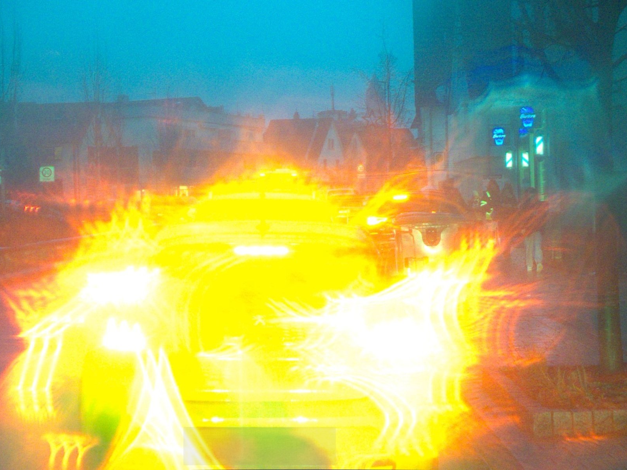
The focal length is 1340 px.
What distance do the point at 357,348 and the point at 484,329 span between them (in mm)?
10544

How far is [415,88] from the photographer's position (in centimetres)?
3700

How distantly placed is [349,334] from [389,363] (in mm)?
222

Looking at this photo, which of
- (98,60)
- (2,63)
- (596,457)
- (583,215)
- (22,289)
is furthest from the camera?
(98,60)

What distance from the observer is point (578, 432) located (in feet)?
27.7

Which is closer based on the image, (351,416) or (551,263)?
(351,416)

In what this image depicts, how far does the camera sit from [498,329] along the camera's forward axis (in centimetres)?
1556

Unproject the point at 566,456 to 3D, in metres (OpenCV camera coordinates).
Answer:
(1.52, 1.32, 8.09)

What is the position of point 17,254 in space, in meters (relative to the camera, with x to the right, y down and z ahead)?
(-5.92, 0.39, 26.82)

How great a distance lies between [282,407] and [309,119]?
1.28 m

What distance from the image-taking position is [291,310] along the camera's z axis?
6009mm

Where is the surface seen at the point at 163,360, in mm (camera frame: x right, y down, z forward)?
(-668, 556, 5987)

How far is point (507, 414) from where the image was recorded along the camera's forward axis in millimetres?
9639

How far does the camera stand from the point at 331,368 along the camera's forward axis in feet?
19.5

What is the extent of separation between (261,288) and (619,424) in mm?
3378

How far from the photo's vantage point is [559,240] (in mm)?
26394

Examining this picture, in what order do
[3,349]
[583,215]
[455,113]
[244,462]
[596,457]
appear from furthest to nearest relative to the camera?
[455,113], [583,215], [3,349], [596,457], [244,462]

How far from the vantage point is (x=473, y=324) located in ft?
54.7

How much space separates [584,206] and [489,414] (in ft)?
64.6

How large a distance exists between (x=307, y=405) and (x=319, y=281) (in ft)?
1.83

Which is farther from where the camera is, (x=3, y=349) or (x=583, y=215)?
(x=583, y=215)

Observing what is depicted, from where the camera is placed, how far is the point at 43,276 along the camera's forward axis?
85.8 ft

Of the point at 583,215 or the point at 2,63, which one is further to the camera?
the point at 2,63
